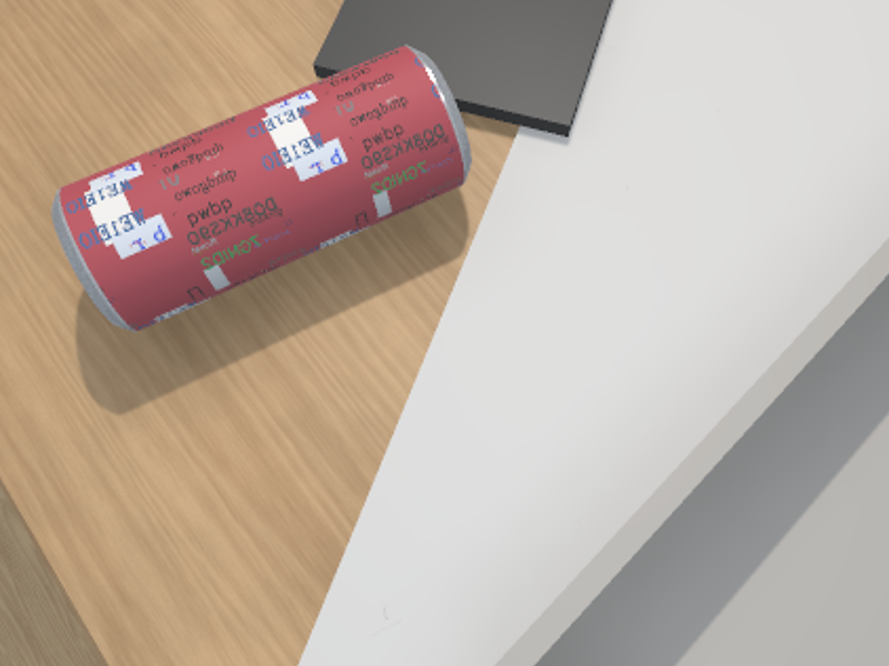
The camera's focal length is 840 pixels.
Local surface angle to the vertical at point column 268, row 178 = 60°
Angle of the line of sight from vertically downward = 24°
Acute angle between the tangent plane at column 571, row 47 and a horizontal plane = 0°
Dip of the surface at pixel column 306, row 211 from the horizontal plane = 63°
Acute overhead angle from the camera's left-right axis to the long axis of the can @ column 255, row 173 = 26°
